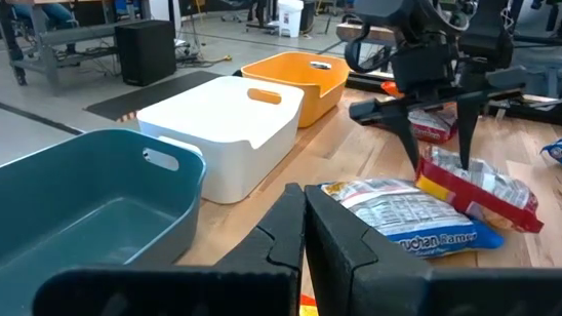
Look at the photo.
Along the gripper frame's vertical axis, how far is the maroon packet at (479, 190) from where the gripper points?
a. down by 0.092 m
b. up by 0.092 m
a
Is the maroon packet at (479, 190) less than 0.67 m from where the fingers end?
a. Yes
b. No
a
